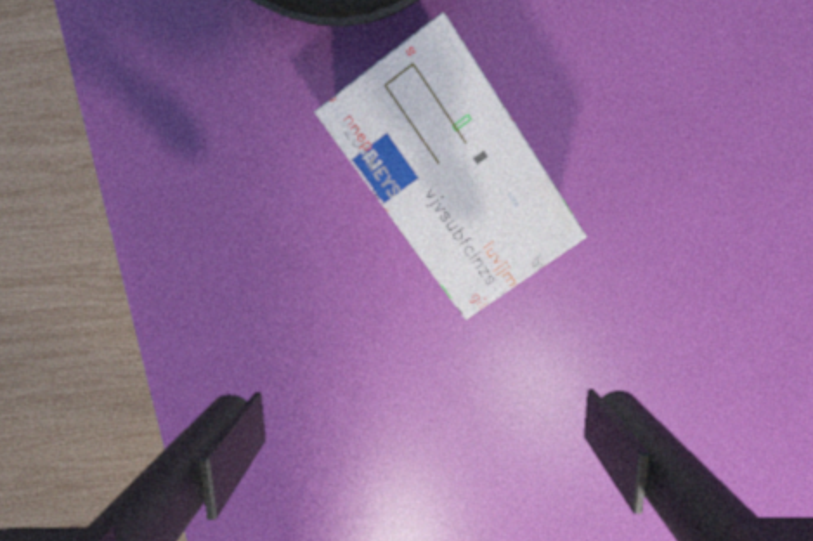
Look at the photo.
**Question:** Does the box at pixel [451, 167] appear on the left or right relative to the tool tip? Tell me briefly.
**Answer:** My answer: right.

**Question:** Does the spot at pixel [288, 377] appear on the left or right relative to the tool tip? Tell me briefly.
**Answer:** My answer: left.

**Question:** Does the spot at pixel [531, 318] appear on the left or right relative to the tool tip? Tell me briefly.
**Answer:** My answer: right.

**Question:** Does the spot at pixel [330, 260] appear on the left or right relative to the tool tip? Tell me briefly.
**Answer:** My answer: left.

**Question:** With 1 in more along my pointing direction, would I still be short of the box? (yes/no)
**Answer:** Yes.

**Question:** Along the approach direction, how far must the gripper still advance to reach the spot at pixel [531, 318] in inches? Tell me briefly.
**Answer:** About 4.9 in, forward only.

